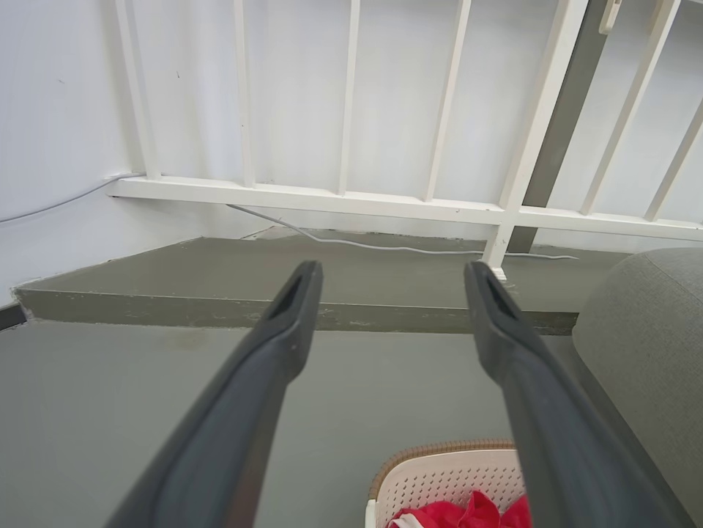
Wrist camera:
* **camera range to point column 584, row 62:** 799 mm.
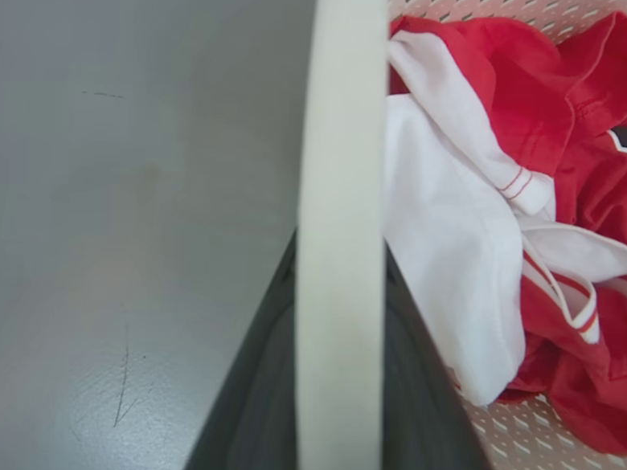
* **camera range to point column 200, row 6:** 187 mm.
